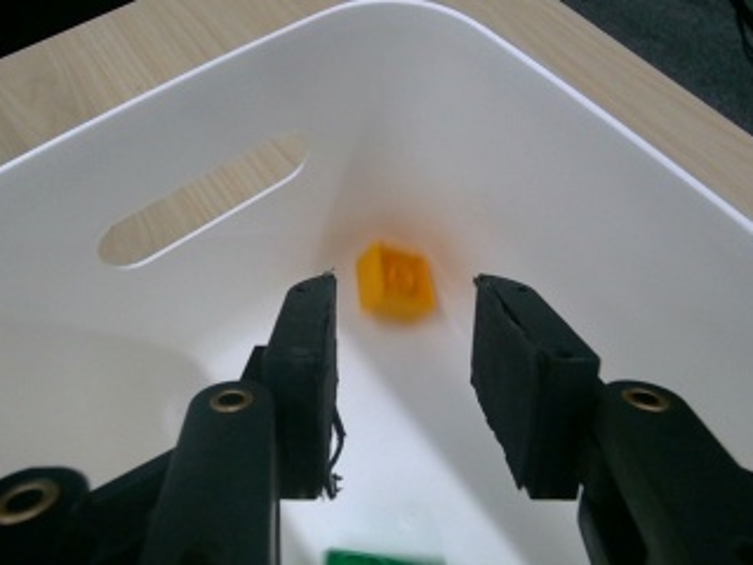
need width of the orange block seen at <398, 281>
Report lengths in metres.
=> around 0.037 metres
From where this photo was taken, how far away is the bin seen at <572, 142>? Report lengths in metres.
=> around 0.145 metres
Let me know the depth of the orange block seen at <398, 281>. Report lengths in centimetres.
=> around 25.1 centimetres
